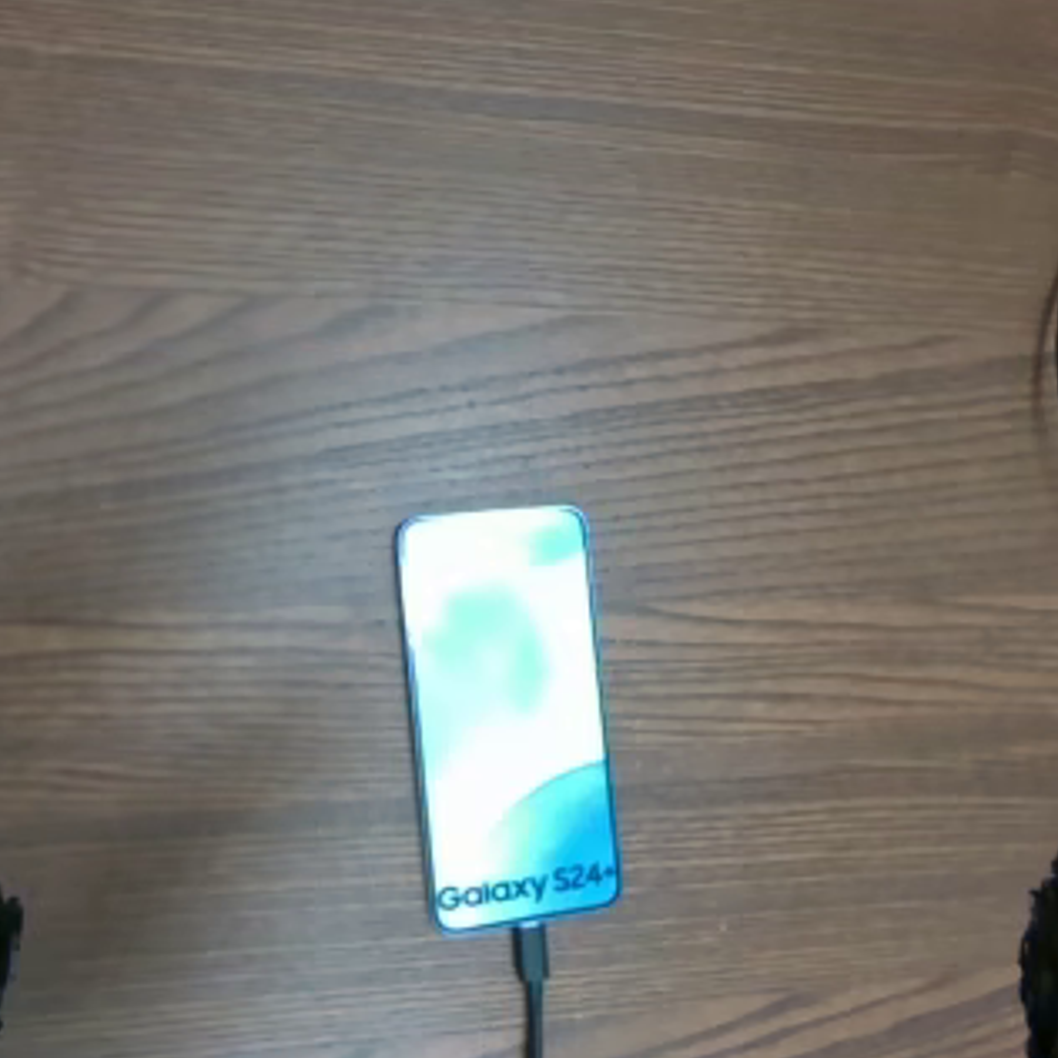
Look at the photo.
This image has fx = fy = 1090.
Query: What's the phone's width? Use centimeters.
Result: 7.5
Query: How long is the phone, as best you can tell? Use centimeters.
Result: 15.7
